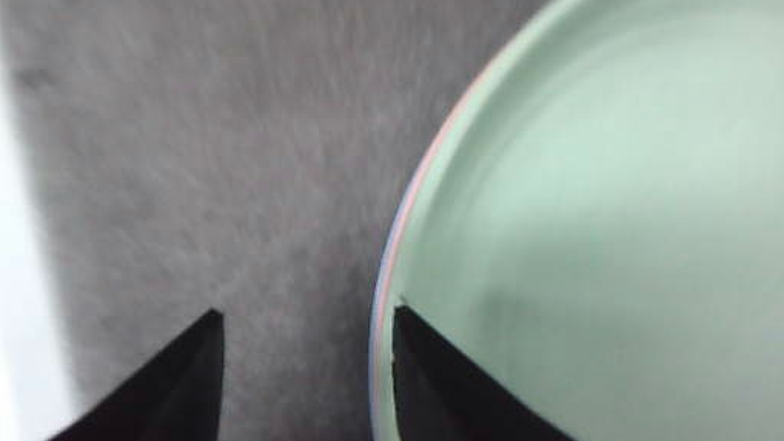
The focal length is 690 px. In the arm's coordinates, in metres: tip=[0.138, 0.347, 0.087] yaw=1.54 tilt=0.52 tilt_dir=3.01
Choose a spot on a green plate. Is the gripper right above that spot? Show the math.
Green plate: pixel (590, 230)
Going straight down, the gripper lands at: (293, 310)
Gap right in the image ~ 0.071 m
Gap up in the image ~ 0.022 m
Image right, in the arm's axes = (cos(yaw), sin(yaw)) = (cos(1.54), sin(1.54)) = (0.031, 1.000)
Image up, in the arm's axes = (-sin(yaw), cos(yaw)) = (-1.000, 0.031)
Move = gap right * image right + gap up * image up = 0.071 * (0.031, 1.000) + 0.022 * (-1.000, 0.031) = (-0.020, 0.072) m
New position = tip + move = (0.138, 0.347) + (-0.020, 0.072) = (0.118, 0.419) m
Length of the move = sqrt((-0.020)**2 + 0.072**2) = 0.075 m
Lined up (within 0.02 m)? 0.075 >= 0.02, so no
